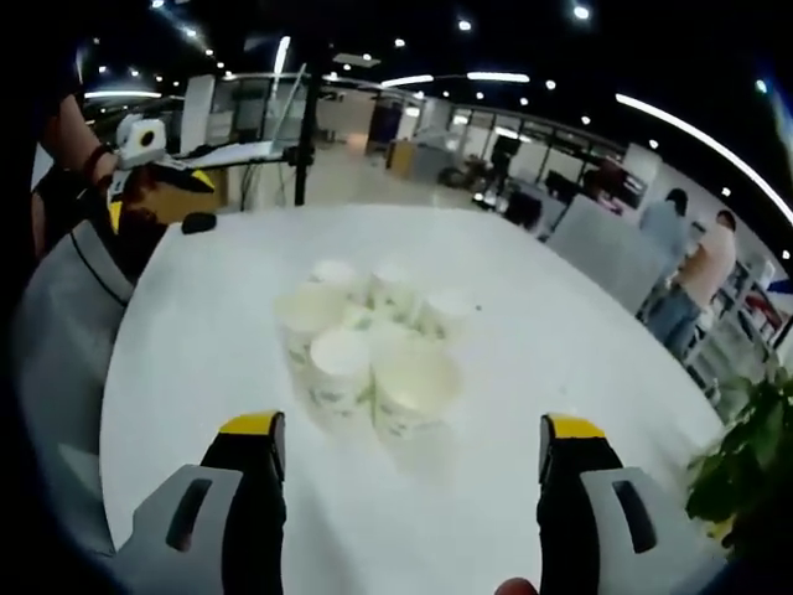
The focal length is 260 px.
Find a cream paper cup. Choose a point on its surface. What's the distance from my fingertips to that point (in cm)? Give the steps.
Where the fingertips would meet: pixel (431, 408), depth ≈ 12.8 cm
Cream paper cup: pixel (392, 294), depth ≈ 30.5 cm
Forward = object depth - fingertip depth = 30.5 - 12.8 = 17.7 cm
Right of the fingertips ≈ -3.2 cm
Down from the fingertips ≈ -6.4 cm
Total distance = √(forward² + right² + down²) = √(17.7² + (-3.2)² + (-6.4)²) = 19.1 cm
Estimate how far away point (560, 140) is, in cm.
379.4
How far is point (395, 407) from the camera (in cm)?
19.5
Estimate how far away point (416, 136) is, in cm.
473.7
